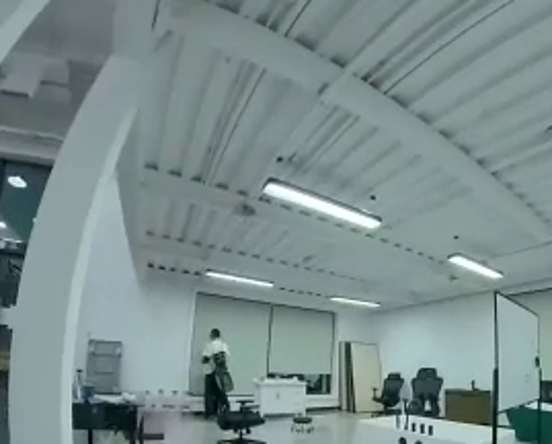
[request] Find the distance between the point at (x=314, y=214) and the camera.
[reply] About 3.85 metres.
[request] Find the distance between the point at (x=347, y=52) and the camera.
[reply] About 1.88 metres.
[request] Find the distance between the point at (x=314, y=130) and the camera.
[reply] About 2.56 metres.
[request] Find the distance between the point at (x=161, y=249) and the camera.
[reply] About 5.07 metres.
